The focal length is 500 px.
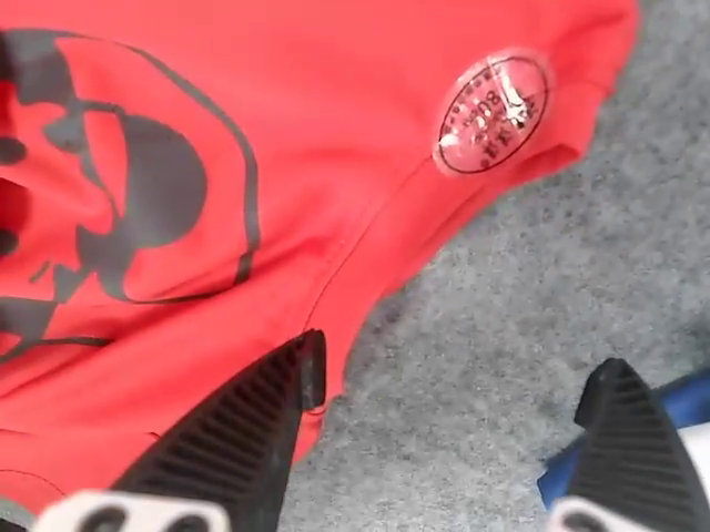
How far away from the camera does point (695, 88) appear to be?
138 millimetres

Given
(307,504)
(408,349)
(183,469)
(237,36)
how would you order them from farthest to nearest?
(307,504) → (408,349) → (237,36) → (183,469)

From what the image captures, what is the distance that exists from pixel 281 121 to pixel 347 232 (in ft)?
0.124

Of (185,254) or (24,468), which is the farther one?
(24,468)

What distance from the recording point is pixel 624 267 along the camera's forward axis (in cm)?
16.4

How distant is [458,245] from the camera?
163 mm

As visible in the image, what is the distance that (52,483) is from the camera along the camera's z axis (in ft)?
0.703

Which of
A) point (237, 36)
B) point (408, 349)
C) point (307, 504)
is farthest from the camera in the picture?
point (307, 504)

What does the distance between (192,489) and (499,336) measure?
126 mm

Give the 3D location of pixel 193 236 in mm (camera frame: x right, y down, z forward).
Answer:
(-49, -8, 160)

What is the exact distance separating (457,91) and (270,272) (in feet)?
0.257

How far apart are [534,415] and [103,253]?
166 millimetres

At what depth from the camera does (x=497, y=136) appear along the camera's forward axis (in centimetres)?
14.6

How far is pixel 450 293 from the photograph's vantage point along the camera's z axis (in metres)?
0.172

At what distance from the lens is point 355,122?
139 mm

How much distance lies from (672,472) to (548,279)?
0.300ft

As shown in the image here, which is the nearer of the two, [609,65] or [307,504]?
[609,65]

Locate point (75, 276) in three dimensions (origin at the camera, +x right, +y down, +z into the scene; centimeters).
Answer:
(-9.1, 0.5, 16.8)

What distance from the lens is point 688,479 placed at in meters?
0.080

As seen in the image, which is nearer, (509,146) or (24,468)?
(509,146)

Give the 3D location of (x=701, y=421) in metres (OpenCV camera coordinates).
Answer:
(0.122, 0.056, 0.174)

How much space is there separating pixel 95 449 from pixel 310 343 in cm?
12.8

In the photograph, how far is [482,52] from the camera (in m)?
0.136
